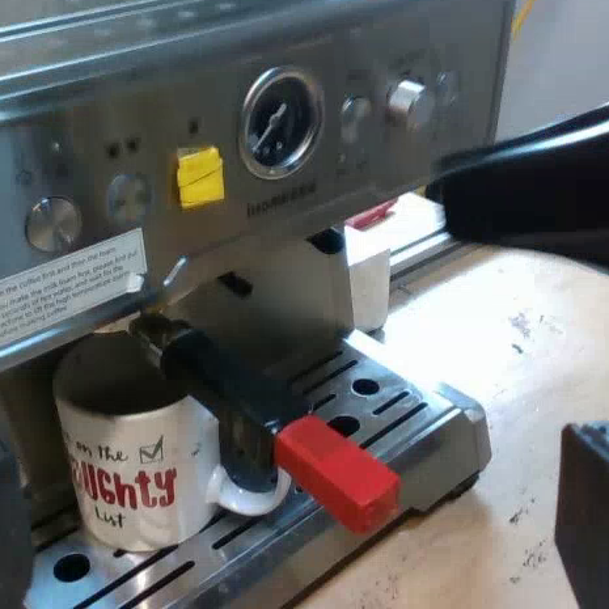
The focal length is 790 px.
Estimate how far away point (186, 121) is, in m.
0.288
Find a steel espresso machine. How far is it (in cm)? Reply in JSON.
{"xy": [144, 157], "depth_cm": 28.1}
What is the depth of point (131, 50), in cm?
26.4
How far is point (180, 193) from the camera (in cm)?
29.5
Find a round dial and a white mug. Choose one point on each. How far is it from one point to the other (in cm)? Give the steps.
Round dial: at (283, 104), depth: about 31.9 cm
White mug: at (152, 481), depth: about 39.4 cm
Difference in the image plane: about 17.9 cm
Depth difference = 39.4 - 31.9 = 7.5 cm
Distance = sqrt(difference in the image plane^2 + depth difference^2) = sqrt(17.9^2 + 7.5^2) = 19.4 cm
